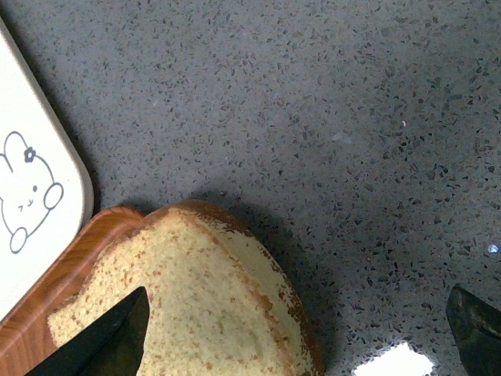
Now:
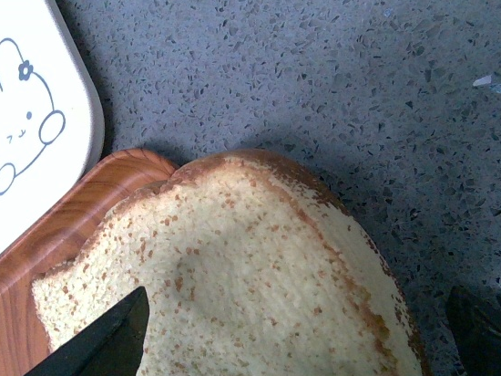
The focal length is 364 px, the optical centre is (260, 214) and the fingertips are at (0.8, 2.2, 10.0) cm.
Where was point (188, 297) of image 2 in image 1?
[157, 306]
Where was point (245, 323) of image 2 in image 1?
[193, 316]
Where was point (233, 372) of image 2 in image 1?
[191, 353]
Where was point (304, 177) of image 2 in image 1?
[220, 215]
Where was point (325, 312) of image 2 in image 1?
[236, 299]
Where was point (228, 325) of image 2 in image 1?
[184, 319]
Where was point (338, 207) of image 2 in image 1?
[242, 232]
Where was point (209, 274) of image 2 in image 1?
[169, 287]
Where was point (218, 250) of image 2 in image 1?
[171, 270]
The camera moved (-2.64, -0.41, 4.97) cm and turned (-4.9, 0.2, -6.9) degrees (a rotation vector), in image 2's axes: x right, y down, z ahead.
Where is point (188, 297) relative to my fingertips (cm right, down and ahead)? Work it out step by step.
Same point in image 1: (157, 306)
Lens distortion: small
With the camera's turn undone = (157, 306) rotated by (4.9, -0.2, 6.9) degrees = (149, 261)
Shift in x = 149 - 188 = -39 px
Pixels from centre = 149 - 260 = -111 px
Depth = (focal length * move right - pixels from centre * move ahead) / shift = (364 * (-2.64) - (-111) * 4.97) / (-39) = (-960.96 - (-551.67)) / (-39) = -409.29 / (-39) = 10.5 cm
Right of the camera = (x - centre x) * depth / focal length = (188 - 260) * 10.5 / 364 = -2.1 cm
Down from the camera = (y - centre y) * depth / focal length = (297 - 214) * 10.5 / 364 = 2.4 cm
Offset = (right, down, depth) - fingertips = (-2.1, 2.4, 10.5) - (0.8, 2.2, 10.0) = (-2.9, 0.2, 0.5) cm
Between the fingers? maybe
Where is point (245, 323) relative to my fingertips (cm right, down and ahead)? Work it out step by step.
Same point in image 1: (193, 316)
Lens distortion: small
With the camera's turn undone = (193, 316) rotated by (4.9, -0.2, 6.9) degrees = (183, 275)
Shift in x = 183 - 245 = -62 px
Pixels from centre = 183 - 260 = -77 px
Depth = (focal length * move right - pixels from centre * move ahead) / shift = (364 * (-2.64) - (-77) * 4.97) / (-62) = (-960.96 - (-382.69)) / (-62) = -578.27 / (-62) = 9.3 cm
Right of the camera = (x - centre x) * depth / focal length = (245 - 260) * 9.3 / 364 = -0.4 cm
Down from the camera = (y - centre y) * depth / focal length = (323 - 214) * 9.3 / 364 = 2.8 cm
Offset = (right, down, depth) - fingertips = (-0.4, 2.8, 9.3) - (0.8, 2.2, 10.0) = (-1.2, 0.6, -0.7) cm
Between the fingers? yes
